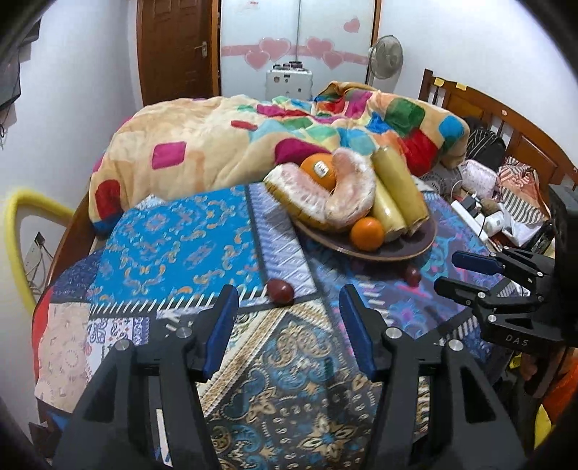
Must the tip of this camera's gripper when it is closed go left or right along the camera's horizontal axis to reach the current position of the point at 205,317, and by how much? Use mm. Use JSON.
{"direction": "left", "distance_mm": 34}

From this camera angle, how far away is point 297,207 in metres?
0.225

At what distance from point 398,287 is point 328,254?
0.081m

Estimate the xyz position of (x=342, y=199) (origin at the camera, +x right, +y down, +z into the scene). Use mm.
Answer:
(53, -34, 219)

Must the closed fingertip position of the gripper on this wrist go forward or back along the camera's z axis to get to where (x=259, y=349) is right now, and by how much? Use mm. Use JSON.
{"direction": "forward", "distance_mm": 24}

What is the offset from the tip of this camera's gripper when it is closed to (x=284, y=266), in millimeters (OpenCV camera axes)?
(-5, -2, 87)

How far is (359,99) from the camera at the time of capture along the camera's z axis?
2.591 ft

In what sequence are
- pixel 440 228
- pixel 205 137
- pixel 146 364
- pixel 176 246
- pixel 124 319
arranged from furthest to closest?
pixel 205 137 > pixel 440 228 > pixel 176 246 > pixel 124 319 > pixel 146 364

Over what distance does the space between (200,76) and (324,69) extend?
135.1cm

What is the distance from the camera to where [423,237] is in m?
0.228

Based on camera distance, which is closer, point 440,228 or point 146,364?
point 146,364

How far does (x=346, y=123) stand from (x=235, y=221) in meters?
0.566

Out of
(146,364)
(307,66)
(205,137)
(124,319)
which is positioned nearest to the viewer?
(146,364)

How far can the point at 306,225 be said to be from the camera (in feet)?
0.759

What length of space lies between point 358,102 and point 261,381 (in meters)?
0.990

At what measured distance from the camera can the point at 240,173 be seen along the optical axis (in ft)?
1.503

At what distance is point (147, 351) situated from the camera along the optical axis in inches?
2.37

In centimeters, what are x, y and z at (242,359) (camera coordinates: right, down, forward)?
(-3.6, 9.7, 14.8)

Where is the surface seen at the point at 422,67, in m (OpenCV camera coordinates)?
(1.055, -1.314, 1.144)

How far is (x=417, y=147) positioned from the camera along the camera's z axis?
58.4cm

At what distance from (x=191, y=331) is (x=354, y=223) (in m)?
0.181

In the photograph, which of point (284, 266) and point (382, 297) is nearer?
point (382, 297)

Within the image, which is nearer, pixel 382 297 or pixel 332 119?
pixel 382 297

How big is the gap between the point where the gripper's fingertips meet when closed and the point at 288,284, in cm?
5.7

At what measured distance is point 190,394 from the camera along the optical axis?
0.046 metres

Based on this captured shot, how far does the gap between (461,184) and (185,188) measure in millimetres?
981

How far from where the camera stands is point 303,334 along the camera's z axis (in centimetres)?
16.5
